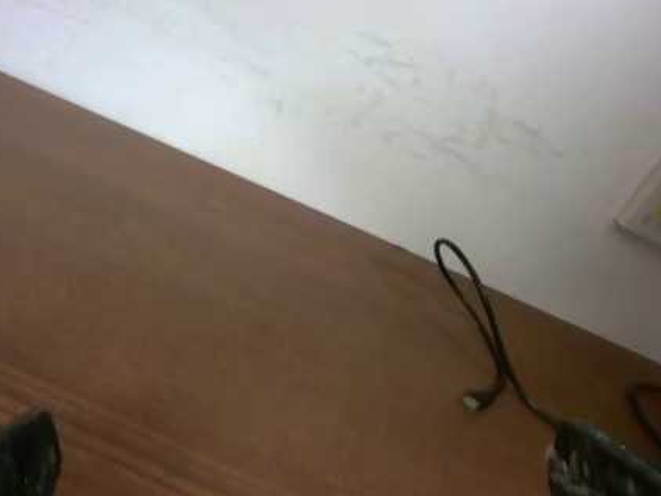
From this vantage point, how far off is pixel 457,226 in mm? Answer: 631 millimeters
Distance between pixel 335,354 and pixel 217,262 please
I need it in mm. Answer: 134 millimeters
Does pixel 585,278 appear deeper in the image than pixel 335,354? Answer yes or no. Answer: yes
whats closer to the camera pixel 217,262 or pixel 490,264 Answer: pixel 217,262
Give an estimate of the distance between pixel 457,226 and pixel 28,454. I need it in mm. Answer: 589 millimeters
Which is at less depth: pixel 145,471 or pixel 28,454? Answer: pixel 28,454
